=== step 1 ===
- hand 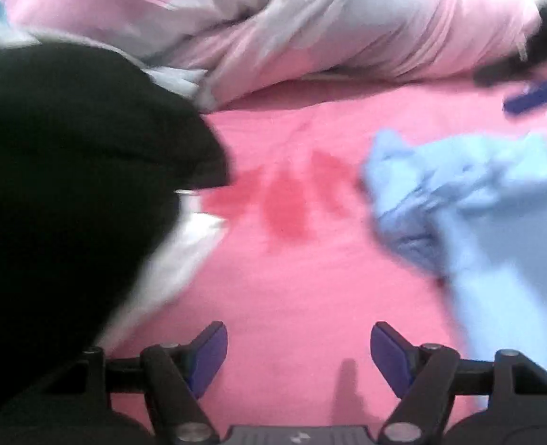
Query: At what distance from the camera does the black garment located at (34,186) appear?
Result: 12.8cm
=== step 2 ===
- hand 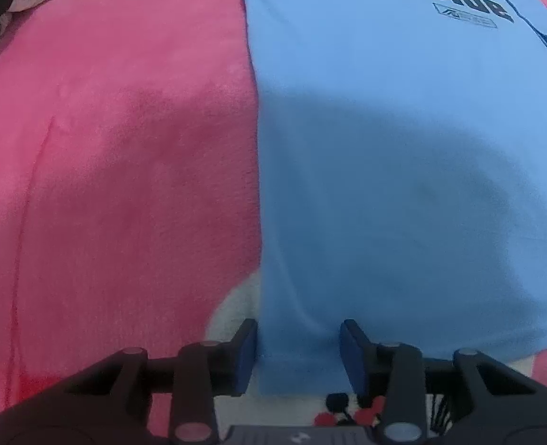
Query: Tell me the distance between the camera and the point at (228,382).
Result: 9.3cm
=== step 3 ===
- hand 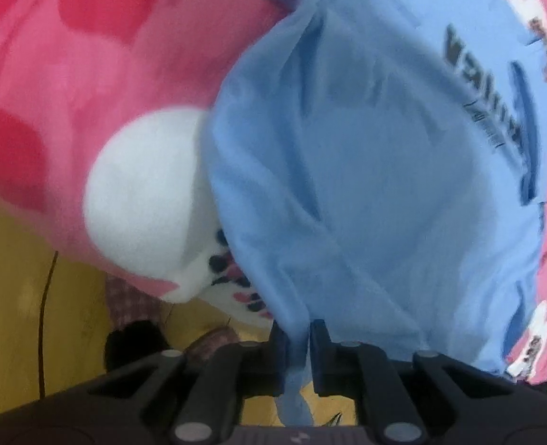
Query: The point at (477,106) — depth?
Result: 26.7cm
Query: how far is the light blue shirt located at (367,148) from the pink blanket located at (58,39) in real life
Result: 18.0cm
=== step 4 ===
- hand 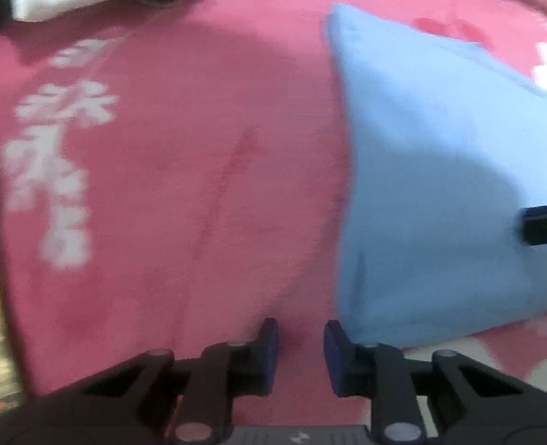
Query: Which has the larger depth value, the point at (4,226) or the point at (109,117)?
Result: The point at (109,117)
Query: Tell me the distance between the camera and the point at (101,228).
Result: 15.2cm
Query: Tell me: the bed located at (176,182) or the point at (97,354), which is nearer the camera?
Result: The point at (97,354)
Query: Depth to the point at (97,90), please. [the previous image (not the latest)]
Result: 13.7cm
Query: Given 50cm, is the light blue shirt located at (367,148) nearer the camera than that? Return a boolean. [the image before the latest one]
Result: True
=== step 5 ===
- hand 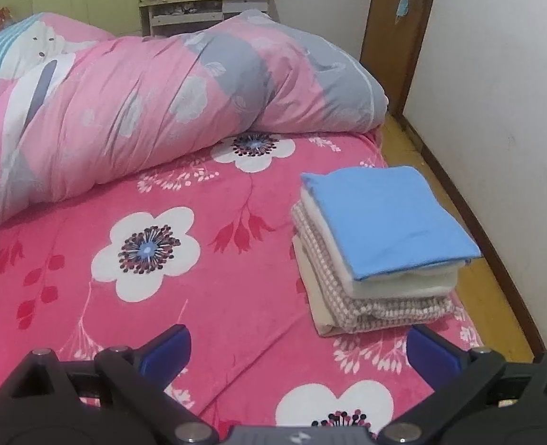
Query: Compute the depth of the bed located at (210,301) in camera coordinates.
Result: 67.7cm
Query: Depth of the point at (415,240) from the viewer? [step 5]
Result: 52.8cm
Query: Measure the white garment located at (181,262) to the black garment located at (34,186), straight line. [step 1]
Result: 11.0cm
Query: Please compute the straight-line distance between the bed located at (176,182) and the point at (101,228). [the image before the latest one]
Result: 4.3cm
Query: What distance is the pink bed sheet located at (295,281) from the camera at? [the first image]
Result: 22.2cm
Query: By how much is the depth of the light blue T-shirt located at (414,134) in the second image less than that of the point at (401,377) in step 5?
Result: 36.2cm
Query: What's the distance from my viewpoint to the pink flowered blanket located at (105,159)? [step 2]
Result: 18.2cm
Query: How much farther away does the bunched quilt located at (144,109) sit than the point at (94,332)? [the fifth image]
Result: 17.8cm
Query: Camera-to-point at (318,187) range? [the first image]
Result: 27.3cm
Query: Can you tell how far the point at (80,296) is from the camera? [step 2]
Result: 15.3cm
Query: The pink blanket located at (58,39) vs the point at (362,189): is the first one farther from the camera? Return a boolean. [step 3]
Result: False
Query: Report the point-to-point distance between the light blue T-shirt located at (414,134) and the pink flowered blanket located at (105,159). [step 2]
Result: 18.9cm
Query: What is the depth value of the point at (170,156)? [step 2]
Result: 18.7cm
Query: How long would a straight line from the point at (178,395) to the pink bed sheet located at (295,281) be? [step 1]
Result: 15.5cm
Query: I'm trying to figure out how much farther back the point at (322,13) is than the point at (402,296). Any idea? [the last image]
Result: 158.6cm
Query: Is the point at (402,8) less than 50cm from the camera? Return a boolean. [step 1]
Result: True
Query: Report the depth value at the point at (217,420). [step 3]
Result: 6.1cm
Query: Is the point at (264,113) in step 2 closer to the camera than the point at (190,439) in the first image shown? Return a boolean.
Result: False
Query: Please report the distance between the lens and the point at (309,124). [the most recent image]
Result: 100.9cm
